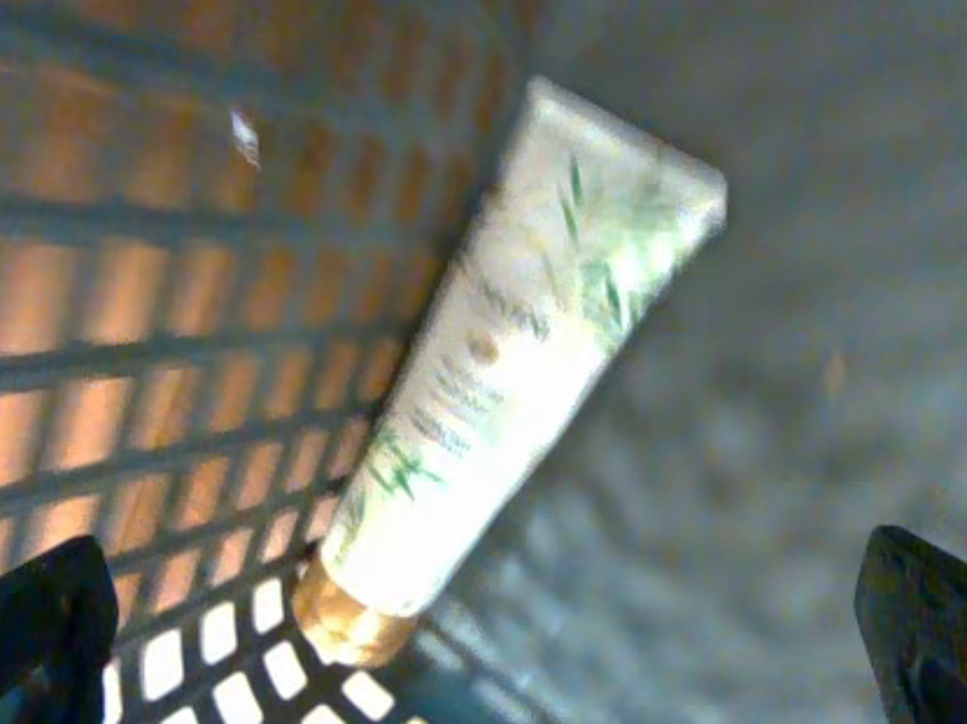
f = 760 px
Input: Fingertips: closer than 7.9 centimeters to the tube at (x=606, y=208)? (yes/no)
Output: No.
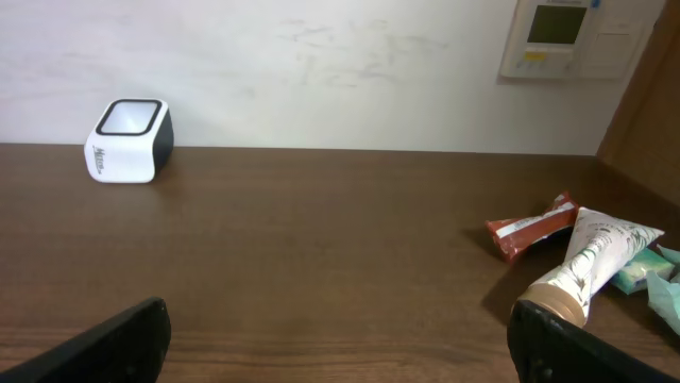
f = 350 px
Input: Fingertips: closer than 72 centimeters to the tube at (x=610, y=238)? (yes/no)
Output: Yes.
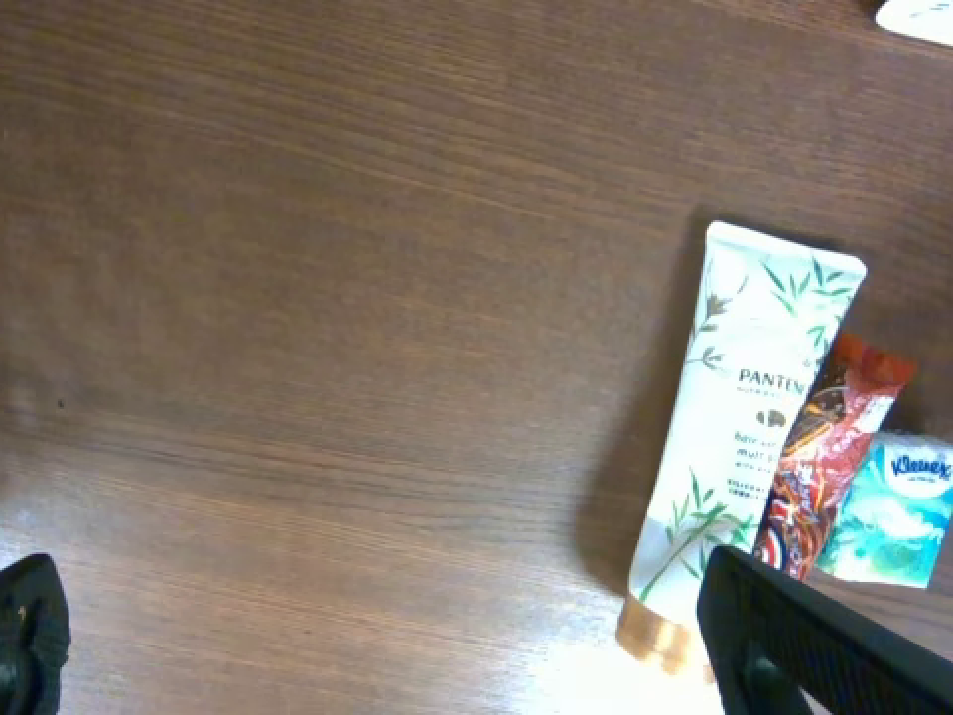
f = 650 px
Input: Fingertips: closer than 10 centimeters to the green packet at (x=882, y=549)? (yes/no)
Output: No.
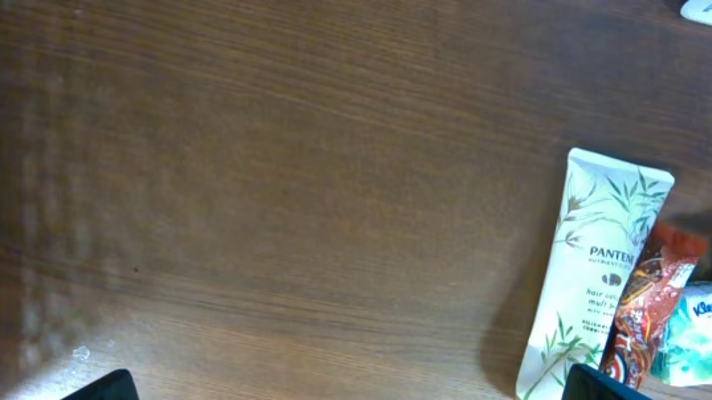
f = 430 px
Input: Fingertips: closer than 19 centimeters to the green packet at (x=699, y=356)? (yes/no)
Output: No.
